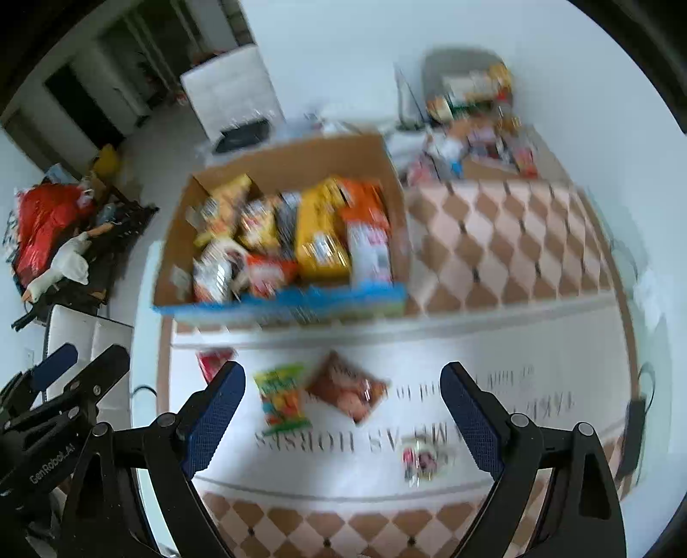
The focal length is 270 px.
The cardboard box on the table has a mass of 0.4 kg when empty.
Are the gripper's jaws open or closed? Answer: The gripper's jaws are open.
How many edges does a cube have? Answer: A cube has 12 edges.
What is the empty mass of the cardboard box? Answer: The cardboard box has an empty mass of 0.4 kg.
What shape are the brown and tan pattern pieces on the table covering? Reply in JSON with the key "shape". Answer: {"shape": "diamond"}
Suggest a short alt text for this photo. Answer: A robot gripper hovers over a table with a few snack packets and a cardboard box full of more packets.
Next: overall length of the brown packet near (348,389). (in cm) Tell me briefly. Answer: 9.0 centimetres.
